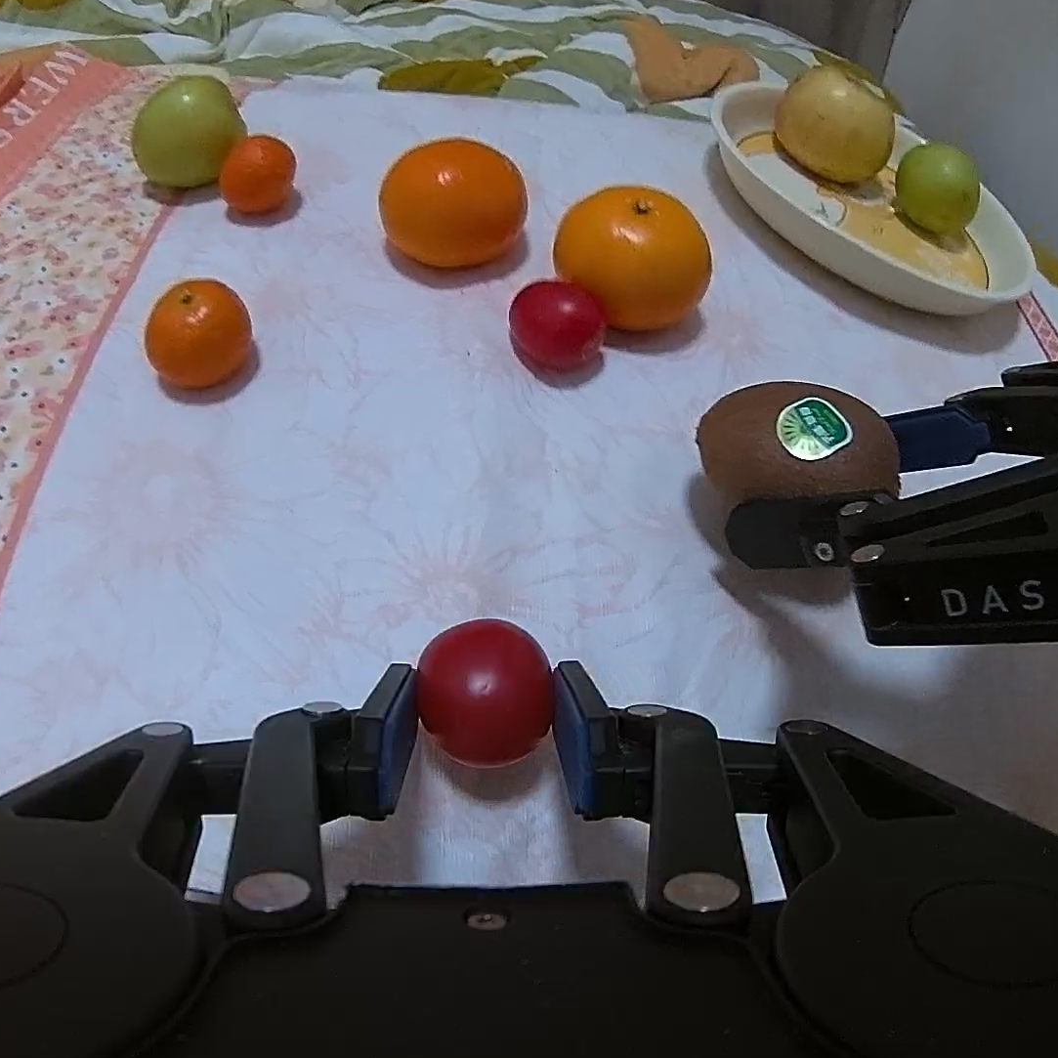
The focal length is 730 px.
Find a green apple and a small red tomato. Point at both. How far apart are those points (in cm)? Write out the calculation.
Green apple: at (186, 132), depth: about 27.1 cm
Small red tomato: at (484, 694), depth: about 14.3 cm
Offset in the image plane: about 24.4 cm
Depth offset = 27.1 - 14.3 = 12.8 cm
Total distance = sqrt(offset in the image plane^2 + depth offset^2) = sqrt(24.4^2 + 12.8^2) = 27.6 cm
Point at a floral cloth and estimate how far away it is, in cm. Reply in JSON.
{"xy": [291, 521], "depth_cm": 21.1}
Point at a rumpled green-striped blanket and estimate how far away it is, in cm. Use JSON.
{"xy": [291, 13], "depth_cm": 75.9}
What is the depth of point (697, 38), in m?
0.929
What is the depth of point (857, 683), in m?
0.197
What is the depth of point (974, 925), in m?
0.048
